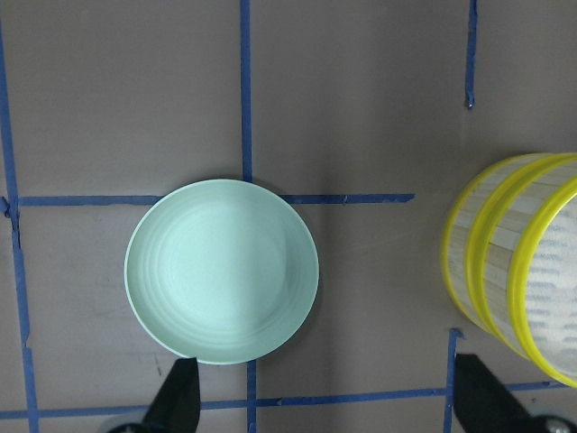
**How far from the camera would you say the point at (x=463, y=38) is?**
45.6 centimeters.

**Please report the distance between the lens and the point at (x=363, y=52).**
44.7 centimeters.

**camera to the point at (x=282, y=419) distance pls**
49.4 centimeters.

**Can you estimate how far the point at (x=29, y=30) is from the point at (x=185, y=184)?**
21.2 centimeters.

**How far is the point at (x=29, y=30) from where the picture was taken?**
41.1 centimeters.

